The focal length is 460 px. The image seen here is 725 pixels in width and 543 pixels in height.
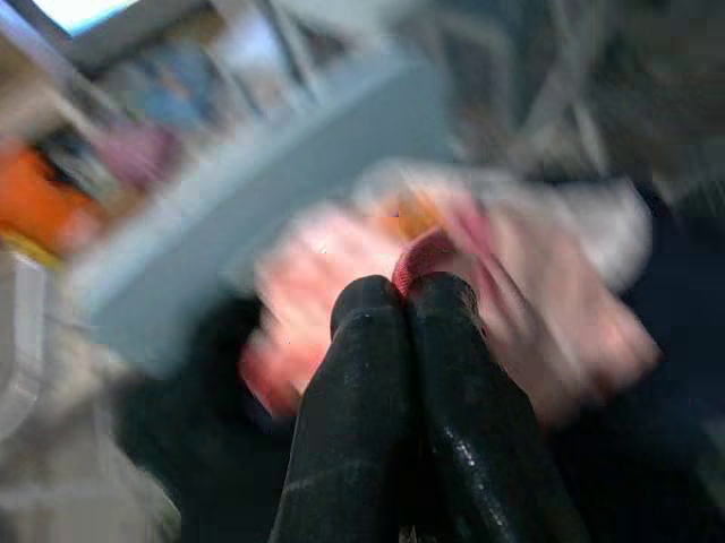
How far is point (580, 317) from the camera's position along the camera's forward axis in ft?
0.82

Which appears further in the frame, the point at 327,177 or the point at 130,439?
the point at 327,177

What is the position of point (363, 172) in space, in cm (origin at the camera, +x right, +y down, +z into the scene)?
(-0.6, -9.7, 45.6)

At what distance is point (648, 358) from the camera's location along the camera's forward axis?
0.797ft

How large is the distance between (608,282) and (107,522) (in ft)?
3.37

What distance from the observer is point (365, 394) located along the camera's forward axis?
0.198 ft

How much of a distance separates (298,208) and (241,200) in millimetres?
54

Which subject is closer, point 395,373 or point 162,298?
point 395,373

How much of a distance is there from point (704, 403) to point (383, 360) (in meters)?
0.24

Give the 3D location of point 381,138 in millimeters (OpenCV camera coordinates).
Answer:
(12, -130, 451)

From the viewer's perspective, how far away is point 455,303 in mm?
79

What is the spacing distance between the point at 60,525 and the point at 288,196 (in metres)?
0.94

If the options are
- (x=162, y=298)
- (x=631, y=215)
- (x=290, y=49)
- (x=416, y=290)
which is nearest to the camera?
(x=416, y=290)

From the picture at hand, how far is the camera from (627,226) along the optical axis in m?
0.28

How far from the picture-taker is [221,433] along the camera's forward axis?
0.30 metres

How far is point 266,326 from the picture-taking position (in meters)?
0.37

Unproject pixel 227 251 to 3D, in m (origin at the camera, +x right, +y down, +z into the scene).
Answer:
(-0.128, -0.017, 0.412)

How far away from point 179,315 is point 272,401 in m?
0.17

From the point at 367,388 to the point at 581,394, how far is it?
214 millimetres

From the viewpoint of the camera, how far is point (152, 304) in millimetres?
392

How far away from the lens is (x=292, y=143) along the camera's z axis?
41.1cm

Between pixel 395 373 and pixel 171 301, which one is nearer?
pixel 395 373

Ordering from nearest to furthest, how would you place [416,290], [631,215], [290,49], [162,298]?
[416,290], [631,215], [162,298], [290,49]
